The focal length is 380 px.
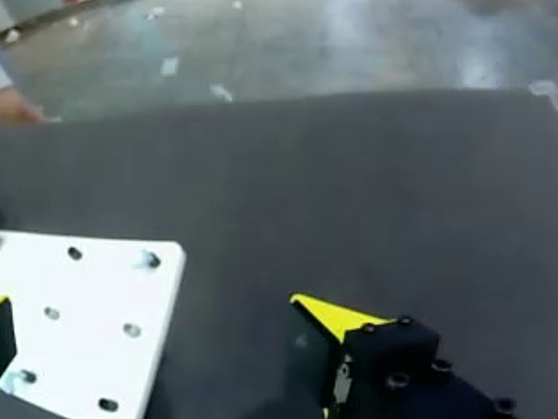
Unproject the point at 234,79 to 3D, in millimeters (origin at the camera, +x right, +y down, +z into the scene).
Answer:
(-188, -594, 1655)

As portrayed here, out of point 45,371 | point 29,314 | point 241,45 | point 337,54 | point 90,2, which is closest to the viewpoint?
point 45,371

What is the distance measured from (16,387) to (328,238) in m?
0.283

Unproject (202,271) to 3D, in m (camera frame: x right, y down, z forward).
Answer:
(-0.058, 0.049, 0.288)

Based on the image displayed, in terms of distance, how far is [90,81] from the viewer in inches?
75.29

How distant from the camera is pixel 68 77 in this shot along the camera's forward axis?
2009 millimetres

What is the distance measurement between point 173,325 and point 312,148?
193 millimetres

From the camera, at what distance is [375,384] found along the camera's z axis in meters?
0.075

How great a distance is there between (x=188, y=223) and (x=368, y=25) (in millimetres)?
1755

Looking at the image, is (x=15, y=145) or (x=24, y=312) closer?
(x=24, y=312)

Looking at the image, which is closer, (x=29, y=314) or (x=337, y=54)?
(x=29, y=314)

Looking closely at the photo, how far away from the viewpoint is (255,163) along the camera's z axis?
344 millimetres

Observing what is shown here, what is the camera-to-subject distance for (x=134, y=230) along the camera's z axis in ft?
1.046

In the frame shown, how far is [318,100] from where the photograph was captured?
37.8 centimetres

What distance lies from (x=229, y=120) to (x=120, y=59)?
78.04 inches

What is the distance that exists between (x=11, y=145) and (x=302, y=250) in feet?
1.424

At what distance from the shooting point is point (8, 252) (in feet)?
1.036

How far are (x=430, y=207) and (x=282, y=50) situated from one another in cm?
161.5

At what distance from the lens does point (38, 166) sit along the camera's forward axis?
39.3 centimetres

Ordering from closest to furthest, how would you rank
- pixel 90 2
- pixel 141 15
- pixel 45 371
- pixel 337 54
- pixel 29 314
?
pixel 45 371, pixel 29 314, pixel 337 54, pixel 141 15, pixel 90 2

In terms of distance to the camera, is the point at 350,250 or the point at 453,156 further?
the point at 453,156

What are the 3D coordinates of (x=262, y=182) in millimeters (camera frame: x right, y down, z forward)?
(-14, -23, 329)

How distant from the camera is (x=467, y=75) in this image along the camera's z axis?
4.565ft
